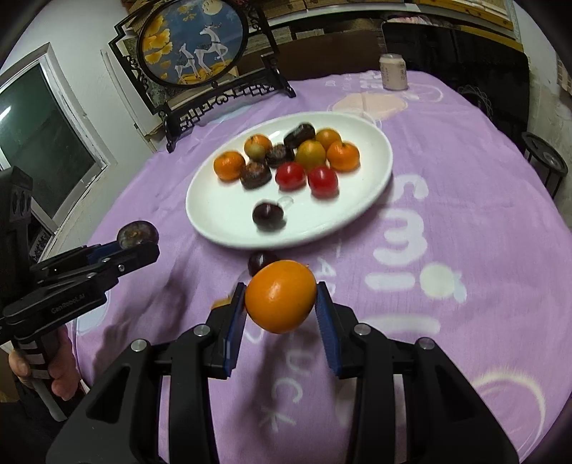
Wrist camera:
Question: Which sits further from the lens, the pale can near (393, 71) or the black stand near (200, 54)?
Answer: The black stand

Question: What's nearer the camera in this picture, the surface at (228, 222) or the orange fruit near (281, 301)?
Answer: The orange fruit near (281, 301)

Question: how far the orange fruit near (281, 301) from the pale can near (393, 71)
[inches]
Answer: 20.9 in

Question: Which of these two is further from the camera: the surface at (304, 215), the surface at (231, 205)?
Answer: The surface at (231, 205)

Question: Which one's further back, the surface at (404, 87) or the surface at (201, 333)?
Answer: The surface at (404, 87)

